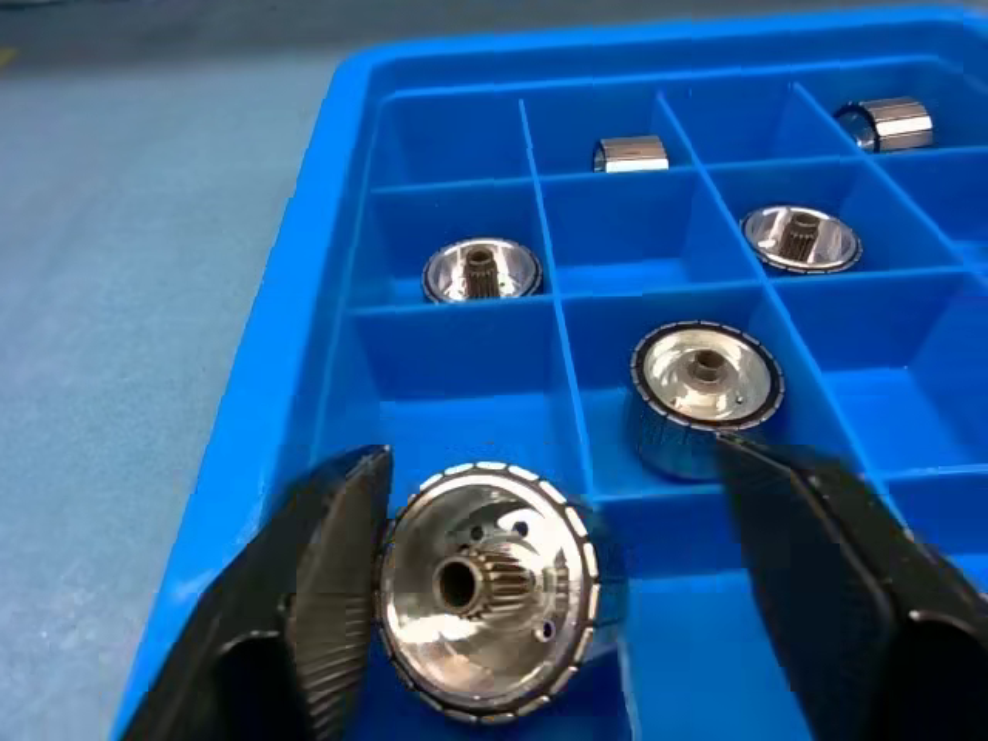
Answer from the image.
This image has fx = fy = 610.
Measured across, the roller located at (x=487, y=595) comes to 1.6 inches.
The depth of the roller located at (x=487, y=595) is 3.9 inches.
